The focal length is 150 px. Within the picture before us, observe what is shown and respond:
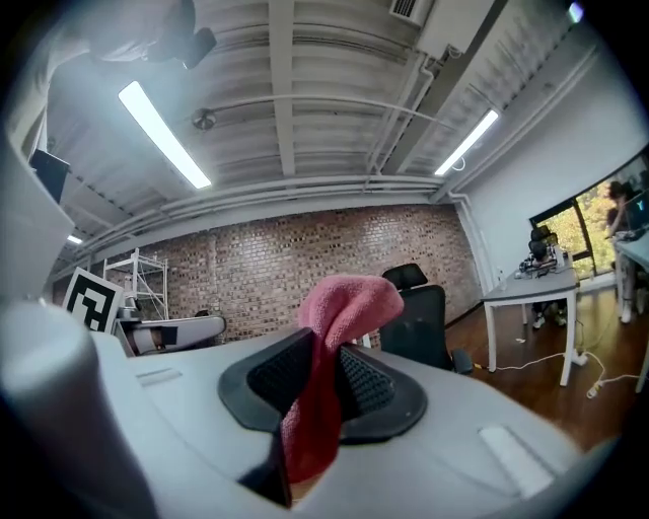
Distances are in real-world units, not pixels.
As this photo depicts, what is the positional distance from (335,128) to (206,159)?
5.298ft

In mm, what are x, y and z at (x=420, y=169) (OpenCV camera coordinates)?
(1810, -1623, 2442)

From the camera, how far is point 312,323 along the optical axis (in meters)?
0.105

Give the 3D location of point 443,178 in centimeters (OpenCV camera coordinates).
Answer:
(214.5, -137.7, 221.4)

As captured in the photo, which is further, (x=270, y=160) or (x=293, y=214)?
(x=293, y=214)

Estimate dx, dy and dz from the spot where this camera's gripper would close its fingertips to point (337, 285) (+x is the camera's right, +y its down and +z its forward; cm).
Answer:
(1.6, -3.0, 0.7)

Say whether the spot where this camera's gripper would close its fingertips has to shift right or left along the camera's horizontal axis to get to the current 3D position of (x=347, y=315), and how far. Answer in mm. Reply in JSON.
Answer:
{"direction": "right", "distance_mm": 22}

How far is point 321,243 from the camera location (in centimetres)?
212.9

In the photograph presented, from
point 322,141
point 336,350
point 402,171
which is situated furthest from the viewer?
point 402,171

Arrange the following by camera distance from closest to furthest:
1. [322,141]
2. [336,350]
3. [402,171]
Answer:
[336,350]
[322,141]
[402,171]

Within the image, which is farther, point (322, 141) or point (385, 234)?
point (385, 234)

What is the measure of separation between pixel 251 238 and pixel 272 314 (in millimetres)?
1064

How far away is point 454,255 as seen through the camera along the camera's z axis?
2445 millimetres

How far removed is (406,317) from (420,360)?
11.40 inches

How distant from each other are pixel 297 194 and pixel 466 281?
3441mm

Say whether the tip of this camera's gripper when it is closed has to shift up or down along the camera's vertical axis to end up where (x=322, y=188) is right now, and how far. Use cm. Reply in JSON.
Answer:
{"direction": "up", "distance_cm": 94.2}

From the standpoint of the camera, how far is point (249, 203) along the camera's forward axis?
1.868 m

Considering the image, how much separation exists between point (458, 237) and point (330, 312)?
372.8 cm

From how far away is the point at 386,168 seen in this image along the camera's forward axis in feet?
7.322

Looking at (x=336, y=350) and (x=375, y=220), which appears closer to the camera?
(x=336, y=350)

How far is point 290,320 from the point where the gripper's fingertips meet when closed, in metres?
1.924

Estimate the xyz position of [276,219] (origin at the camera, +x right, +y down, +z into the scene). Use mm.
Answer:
(-716, -507, 2130)

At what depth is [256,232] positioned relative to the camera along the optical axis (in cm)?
203.9

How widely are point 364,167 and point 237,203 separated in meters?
1.982

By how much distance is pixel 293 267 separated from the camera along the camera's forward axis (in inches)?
78.42

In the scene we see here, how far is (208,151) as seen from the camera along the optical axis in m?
1.331

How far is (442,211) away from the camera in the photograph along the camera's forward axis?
8.800 ft
